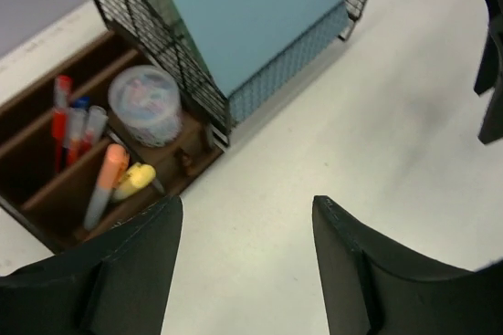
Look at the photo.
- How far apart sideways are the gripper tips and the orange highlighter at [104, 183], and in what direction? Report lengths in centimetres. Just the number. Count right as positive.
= -13.7
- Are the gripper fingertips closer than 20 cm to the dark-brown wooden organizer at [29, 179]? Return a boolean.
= False
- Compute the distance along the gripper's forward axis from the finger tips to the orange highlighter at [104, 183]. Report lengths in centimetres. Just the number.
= 11.1
